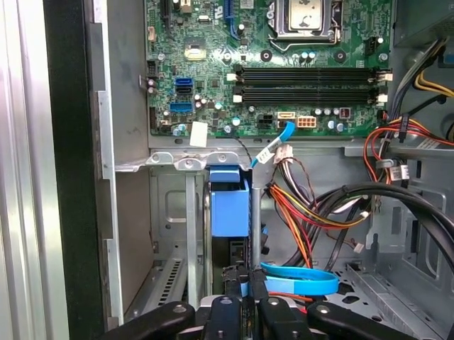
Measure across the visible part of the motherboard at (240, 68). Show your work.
Actual size ≈ 24.4 cm
Edge pixels: (147, 68), (388, 68)
Size in the image = 388 - 147 = 241 px
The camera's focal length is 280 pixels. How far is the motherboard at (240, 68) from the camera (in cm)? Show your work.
Distance = focal length * actual size / size in the image = 280 * 24.4 / 241 = 28.3 cm
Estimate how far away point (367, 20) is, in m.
0.283
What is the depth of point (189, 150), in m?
0.301
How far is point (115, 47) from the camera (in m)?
0.213
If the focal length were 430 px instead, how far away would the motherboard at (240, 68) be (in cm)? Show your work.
Distance = focal length * actual size / size in the image = 430 * 24.4 / 241 = 43.5 cm
